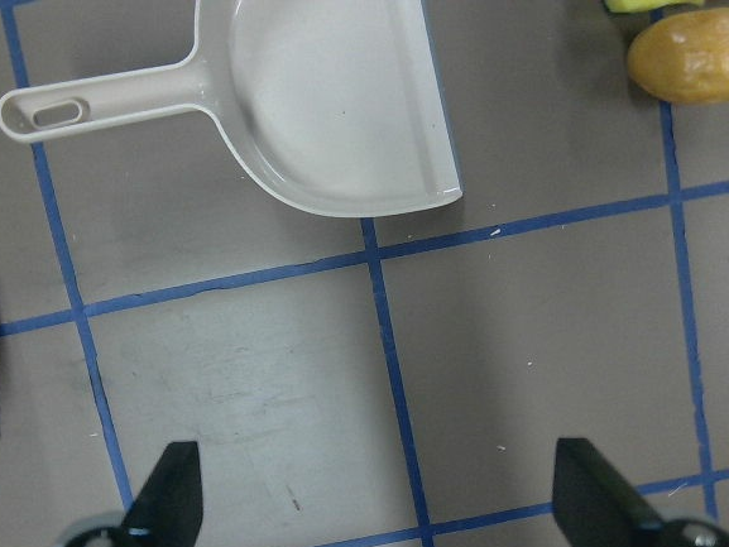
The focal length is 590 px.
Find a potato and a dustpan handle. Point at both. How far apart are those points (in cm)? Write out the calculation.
Potato: at (680, 56), depth ≈ 39.3 cm
Dustpan handle: at (44, 113), depth ≈ 38.3 cm
Offset in the image plane ≈ 42.1 cm
Depth offset = 39.3 - 38.3 = 1.0 cm
Straight-line distance = √(offset in the image plane² + depth offset²) = √(42.1² + 1.0²) = 42.1 cm
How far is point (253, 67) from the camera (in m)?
0.441
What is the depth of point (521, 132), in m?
0.451
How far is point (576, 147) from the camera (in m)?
0.453
